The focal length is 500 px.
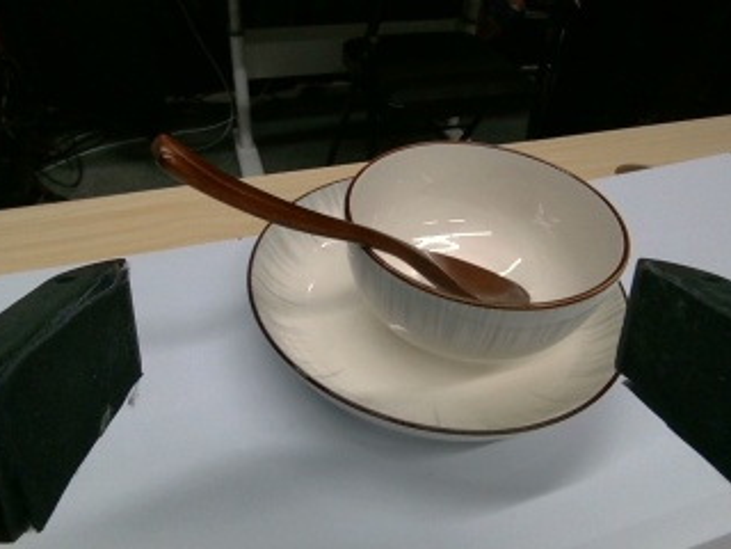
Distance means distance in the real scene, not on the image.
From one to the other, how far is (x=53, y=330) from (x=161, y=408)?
16.0 cm

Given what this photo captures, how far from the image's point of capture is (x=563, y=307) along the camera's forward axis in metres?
0.172

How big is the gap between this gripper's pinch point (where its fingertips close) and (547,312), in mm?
83

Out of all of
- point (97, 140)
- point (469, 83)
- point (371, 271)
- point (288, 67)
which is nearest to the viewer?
point (371, 271)

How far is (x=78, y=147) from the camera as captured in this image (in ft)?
5.305

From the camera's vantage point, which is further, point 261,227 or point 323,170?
point 323,170

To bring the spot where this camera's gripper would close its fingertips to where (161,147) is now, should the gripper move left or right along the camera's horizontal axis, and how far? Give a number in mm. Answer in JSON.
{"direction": "left", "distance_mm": 59}

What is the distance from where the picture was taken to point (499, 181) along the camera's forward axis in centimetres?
24.9

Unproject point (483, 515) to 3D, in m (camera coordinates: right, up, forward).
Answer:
(0.044, -0.091, 0.188)

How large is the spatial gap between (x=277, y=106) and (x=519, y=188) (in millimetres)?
1847

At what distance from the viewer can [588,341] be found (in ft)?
0.750

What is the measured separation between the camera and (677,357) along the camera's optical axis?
8.3 centimetres

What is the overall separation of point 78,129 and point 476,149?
180.3cm

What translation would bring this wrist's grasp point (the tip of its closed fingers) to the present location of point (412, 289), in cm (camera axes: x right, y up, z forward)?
(1.2, 0.2, 6.3)

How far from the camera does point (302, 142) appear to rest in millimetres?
1734

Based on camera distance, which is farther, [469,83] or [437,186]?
[469,83]

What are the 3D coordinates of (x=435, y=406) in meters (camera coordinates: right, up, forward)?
(0.030, -0.057, 0.215)

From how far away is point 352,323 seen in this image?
0.805ft

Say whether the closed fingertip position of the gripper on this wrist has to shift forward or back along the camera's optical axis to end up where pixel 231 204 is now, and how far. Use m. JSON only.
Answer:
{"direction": "forward", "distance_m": 0.032}

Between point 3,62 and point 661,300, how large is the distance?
1.868 metres

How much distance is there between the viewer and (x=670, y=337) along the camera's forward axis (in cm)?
8.4

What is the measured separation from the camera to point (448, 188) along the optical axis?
9.84 inches

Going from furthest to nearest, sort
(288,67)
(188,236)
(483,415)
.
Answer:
(288,67)
(188,236)
(483,415)

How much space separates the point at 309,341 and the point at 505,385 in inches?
3.56

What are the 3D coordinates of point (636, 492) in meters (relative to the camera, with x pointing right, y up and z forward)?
(0.107, -0.086, 0.200)

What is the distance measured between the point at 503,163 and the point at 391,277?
0.107m
